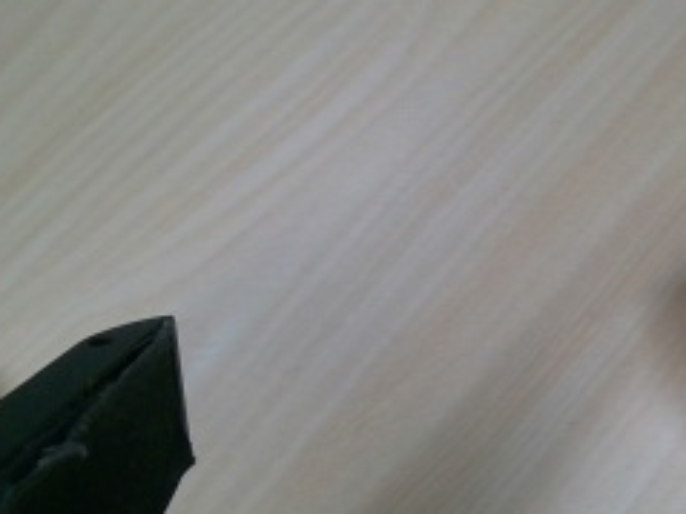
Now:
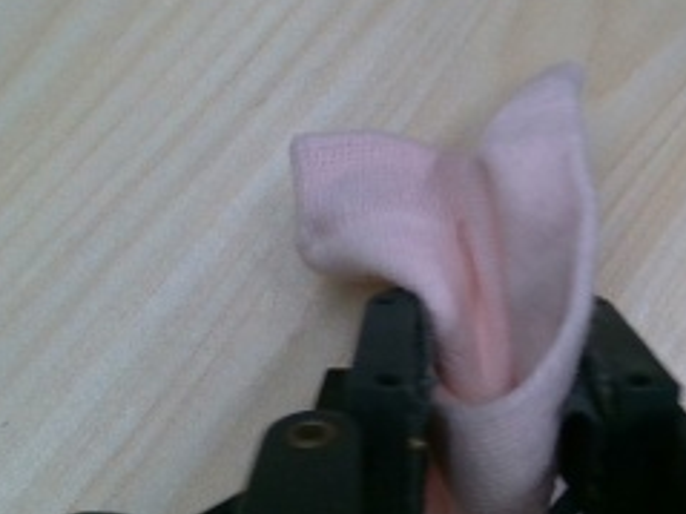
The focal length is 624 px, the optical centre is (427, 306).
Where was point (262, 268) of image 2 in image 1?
[390, 19]
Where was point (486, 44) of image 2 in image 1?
out of view
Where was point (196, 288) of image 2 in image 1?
[354, 25]
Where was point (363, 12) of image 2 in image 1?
out of view
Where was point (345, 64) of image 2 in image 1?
out of view
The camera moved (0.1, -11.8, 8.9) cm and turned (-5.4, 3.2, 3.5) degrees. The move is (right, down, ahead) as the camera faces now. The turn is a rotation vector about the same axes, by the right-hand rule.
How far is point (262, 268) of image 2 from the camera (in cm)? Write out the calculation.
Match in image 1: (390, 19)
Lens distortion: small
Corrected for the turn = (390, 19) rotated by (5.4, -3.2, -3.5) degrees = (332, -54)
Disparity in y = -54 - 268 = -322 px
Pixels from centre = -54 - 306 = -360 px
Depth = (focal length · move down - pixels from centre · move ahead) / disparity = (624 · (-11.8) - (-360) · 8.9) / (-322) = (-7363.2 - (-3204)) / (-322) = -4159.2 / (-322) = 12.9 cm
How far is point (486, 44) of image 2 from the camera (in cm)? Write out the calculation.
Match in image 1: out of view, so can't triangulate
Depth by eye ≈ 14.5 cm
